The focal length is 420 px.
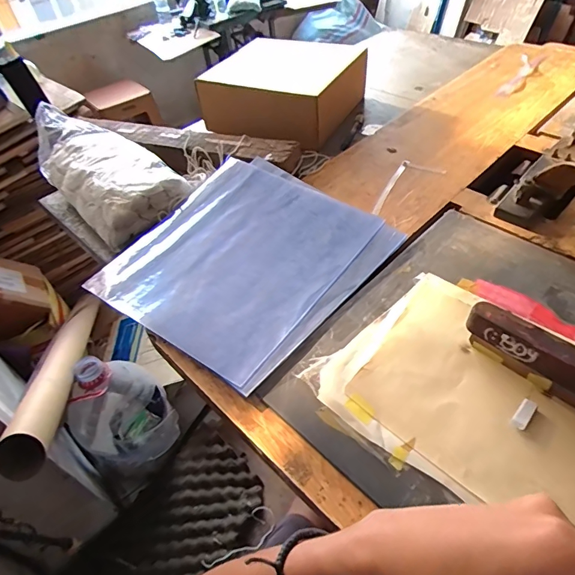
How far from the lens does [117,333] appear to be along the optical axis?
5.218 ft

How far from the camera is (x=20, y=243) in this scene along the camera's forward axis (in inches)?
59.13

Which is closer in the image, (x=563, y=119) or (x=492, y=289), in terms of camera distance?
(x=492, y=289)

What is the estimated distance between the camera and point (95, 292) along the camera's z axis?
55.5 centimetres

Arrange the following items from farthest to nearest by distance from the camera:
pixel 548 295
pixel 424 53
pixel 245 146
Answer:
1. pixel 424 53
2. pixel 245 146
3. pixel 548 295

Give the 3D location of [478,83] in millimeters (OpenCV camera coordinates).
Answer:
(406, -436, 892)

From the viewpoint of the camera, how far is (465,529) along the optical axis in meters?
0.20

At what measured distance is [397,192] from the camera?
25.79 inches

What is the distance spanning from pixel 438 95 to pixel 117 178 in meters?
0.67

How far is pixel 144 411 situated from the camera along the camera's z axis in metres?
1.15

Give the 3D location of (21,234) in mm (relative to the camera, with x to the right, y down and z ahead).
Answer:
(-944, -188, 1483)

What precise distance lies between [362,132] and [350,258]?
39.5 centimetres

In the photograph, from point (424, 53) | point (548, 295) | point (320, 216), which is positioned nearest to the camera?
point (548, 295)

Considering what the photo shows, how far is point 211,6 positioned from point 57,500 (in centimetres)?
245.6

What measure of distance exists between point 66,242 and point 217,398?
1.42 metres

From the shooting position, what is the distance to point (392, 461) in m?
0.38

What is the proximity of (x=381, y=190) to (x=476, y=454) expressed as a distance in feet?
1.39

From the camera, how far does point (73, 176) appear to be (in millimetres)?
682

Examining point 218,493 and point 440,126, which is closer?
point 440,126

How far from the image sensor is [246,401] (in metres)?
0.43

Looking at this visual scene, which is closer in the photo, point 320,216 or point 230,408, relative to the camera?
point 230,408

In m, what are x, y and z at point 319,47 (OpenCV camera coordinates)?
(0.076, -0.582, 1.012)

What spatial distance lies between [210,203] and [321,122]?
27.5 centimetres
